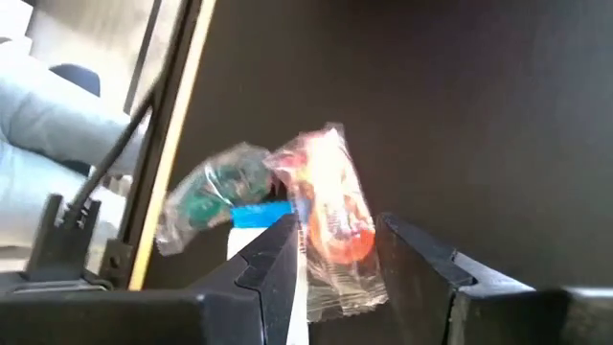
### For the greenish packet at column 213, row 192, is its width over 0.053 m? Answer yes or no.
No.

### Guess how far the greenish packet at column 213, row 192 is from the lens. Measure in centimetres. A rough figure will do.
14

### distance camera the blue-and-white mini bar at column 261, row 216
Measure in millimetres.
128

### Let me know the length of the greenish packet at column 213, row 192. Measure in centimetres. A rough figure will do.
6

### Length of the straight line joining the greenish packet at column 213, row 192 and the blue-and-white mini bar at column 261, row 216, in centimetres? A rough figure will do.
3

